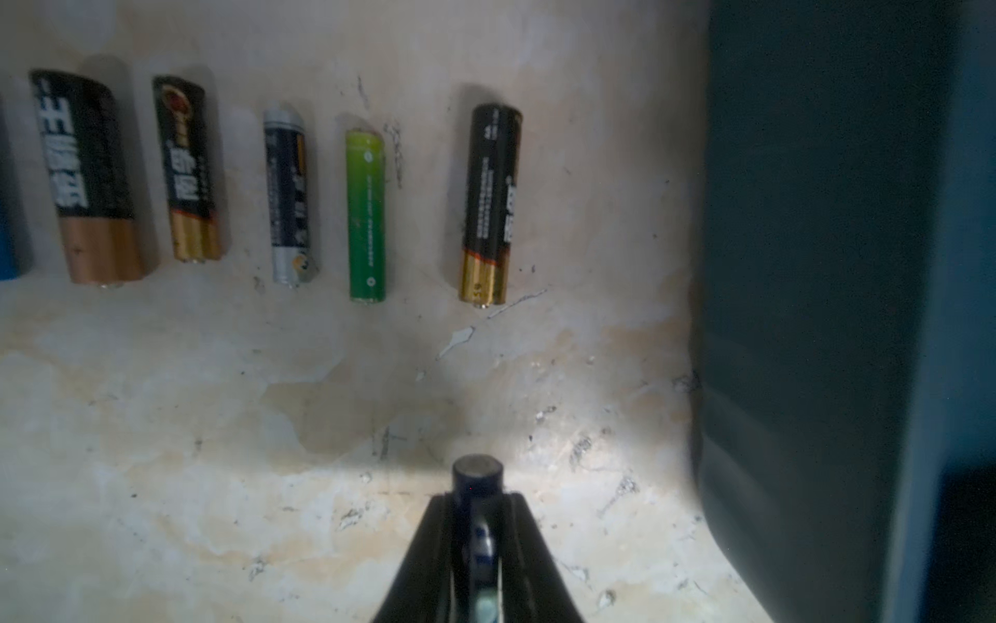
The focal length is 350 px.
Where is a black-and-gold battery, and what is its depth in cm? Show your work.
Pixel: (491, 198)
Edge pixels: (465, 203), (513, 206)
Size in pixels = sqrt((513 - 465)^2 + (206 - 203)^2) = 48 px
Physical size ≈ 1.3 cm
Depth = focal length * physical size / size in pixels = 350 * 1.3 / 48 = 9.5 cm
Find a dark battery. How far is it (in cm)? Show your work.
Pixel: (478, 478)
Edge pixels: (453, 538), (500, 538)
Size in pixels = 500 - 453 = 47 px
Physical size ≈ 1.1 cm
Depth = focal length * physical size / size in pixels = 350 * 1.1 / 47 = 8.2 cm
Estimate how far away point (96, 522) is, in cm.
11.6
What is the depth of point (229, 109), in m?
0.097
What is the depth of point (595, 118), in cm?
10.1
